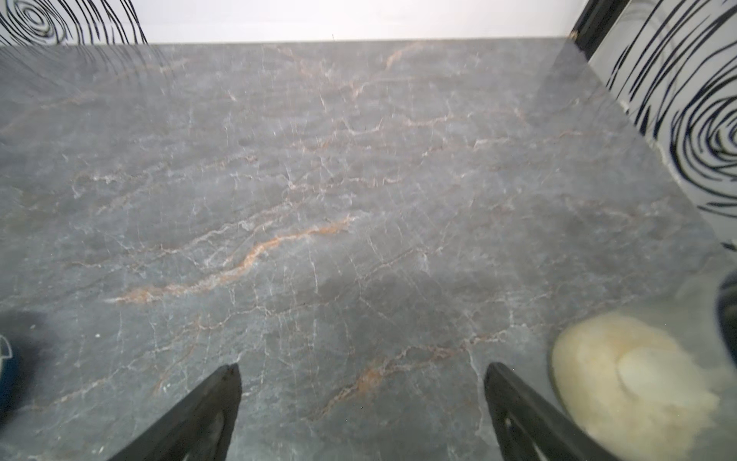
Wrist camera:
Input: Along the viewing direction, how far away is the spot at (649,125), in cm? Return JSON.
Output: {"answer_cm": 29.0}
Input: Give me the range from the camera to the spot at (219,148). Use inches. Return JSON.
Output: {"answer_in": 9.8}
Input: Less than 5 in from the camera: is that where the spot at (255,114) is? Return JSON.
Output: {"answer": false}
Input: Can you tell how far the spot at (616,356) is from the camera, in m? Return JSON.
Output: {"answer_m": 0.126}
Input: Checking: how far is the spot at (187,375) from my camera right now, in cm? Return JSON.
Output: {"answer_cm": 15.5}
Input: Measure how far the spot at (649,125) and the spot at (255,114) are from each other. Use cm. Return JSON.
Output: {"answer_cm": 43.6}
